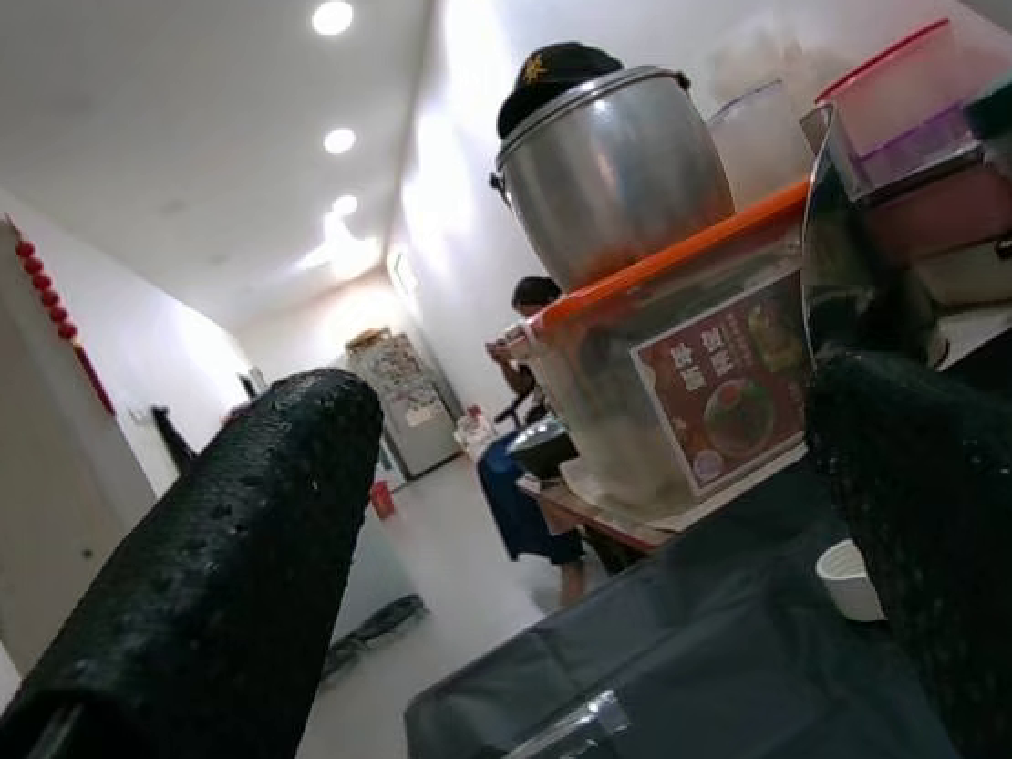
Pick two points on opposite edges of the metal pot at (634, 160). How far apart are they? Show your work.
Actual size: about 29.7 cm
Endpoints: (520, 218), (704, 126)
Size in the image = sqrt((704 - 520)^2 + (218 - 126)^2) = 206 px
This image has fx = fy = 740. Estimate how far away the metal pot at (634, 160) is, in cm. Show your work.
Distance = focal length * actual size / size in the image = 740 * 29.7 / 206 = 106.7 cm
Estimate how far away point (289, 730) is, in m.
0.069
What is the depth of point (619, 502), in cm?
107.2
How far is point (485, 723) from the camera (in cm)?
65.7
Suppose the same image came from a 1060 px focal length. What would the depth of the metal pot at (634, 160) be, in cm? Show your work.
Distance = focal length * actual size / size in the image = 1060 * 29.7 / 206 = 152.8 cm
